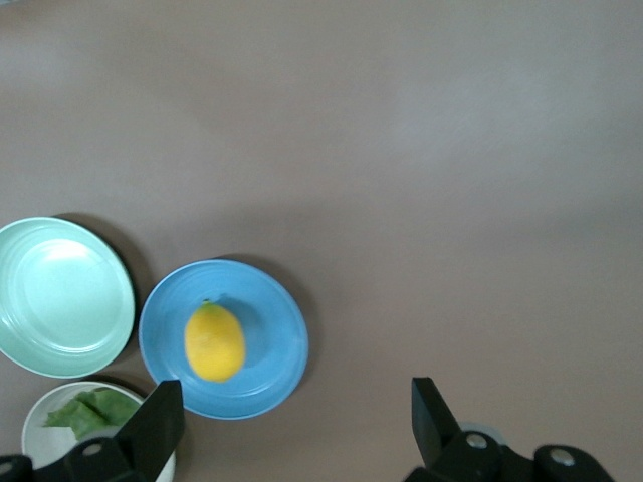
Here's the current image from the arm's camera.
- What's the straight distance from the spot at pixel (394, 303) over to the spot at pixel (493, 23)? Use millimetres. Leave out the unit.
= 307
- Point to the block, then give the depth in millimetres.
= can't see any block
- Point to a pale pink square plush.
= not found
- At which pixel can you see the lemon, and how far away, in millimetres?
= (214, 341), 412 mm
